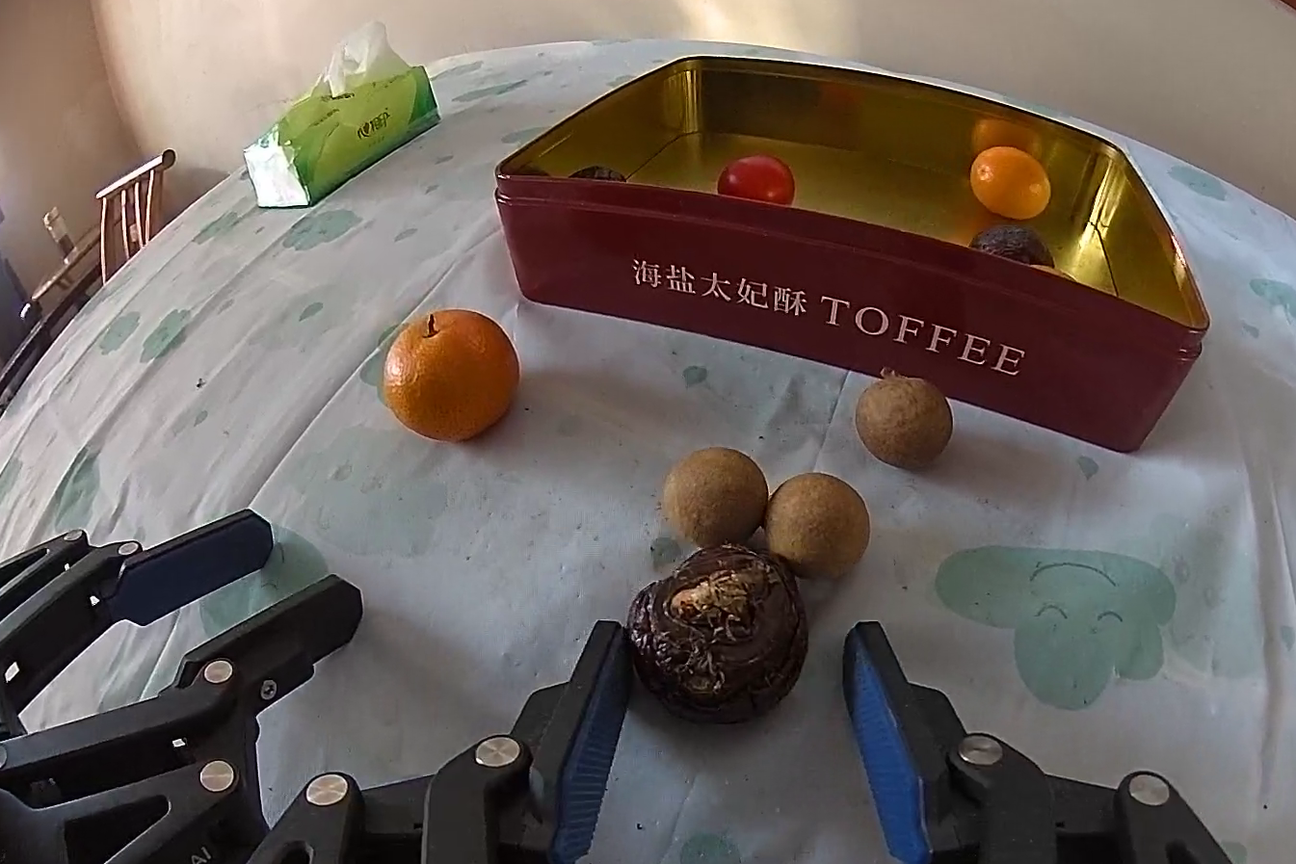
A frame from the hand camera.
Operator: If a scanner read this picture from top to bottom, which of the dark wrinkled fruit at x=720, y=635 or the green tissue pack would get scanned last?
Robot: The dark wrinkled fruit.
Operator: In the OpenGL convention, where the camera looks down the negative z axis, which object has a z value nearer to zero, the small orange fruit at x=452, y=370 or the green tissue pack?
Robot: The small orange fruit.
Operator: To carry the green tissue pack over to the dark wrinkled fruit at x=720, y=635, should the arm head toward the left side of the frame?
Robot: No.
Operator: If the green tissue pack were nudged slightly to the left from the camera's view, would the green tissue pack and the dark wrinkled fruit at x=720, y=635 end up closer together or further apart?
Robot: Further apart.
Operator: A robot must reject the incorrect claim about distance to the camera. Which does it reject: the green tissue pack is nearer or the dark wrinkled fruit at x=720, y=635 is nearer?
Robot: The green tissue pack is nearer.
Operator: Sweeping the small orange fruit at x=452, y=370 closer to the red fruit at x=763, y=178: fingers go on which side of the small orange fruit at x=452, y=370, left or right, in the camera view?
Robot: Left.
